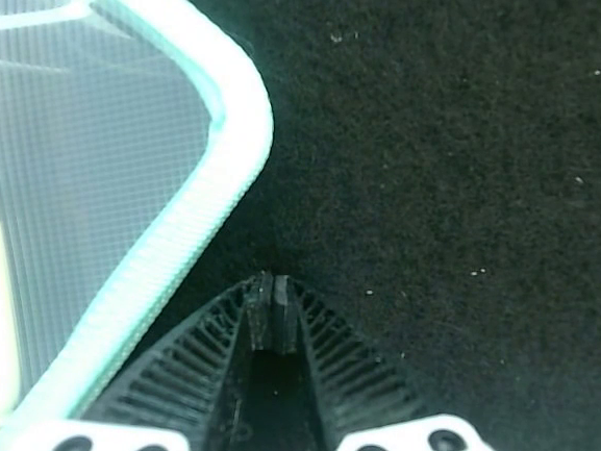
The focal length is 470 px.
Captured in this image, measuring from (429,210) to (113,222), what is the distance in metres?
0.09

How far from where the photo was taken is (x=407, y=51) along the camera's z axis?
13.3 cm

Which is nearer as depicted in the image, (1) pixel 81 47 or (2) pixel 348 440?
(2) pixel 348 440

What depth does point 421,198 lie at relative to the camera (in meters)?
0.14

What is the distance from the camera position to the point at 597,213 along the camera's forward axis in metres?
0.14

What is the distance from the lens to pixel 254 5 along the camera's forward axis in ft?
0.44

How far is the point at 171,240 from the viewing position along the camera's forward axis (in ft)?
0.37

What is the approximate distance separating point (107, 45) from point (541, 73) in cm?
11.9

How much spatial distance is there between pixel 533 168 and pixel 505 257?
0.03 meters

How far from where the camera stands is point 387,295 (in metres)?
0.14

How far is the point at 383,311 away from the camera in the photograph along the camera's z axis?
144mm

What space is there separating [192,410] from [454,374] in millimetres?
90

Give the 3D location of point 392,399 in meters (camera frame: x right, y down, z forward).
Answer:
(0.017, 0.032, 0.088)

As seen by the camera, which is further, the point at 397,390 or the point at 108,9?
the point at 108,9

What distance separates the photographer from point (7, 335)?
0.14 metres

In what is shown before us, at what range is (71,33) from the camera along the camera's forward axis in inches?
5.02

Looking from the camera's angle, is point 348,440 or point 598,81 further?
point 598,81

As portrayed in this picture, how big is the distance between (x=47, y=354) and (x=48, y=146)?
2.43 inches

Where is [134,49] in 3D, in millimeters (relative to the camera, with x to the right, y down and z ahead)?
(-45, -48, 127)

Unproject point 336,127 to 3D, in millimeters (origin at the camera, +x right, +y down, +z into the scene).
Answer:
(11, -28, 137)

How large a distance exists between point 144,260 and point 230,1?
0.253ft
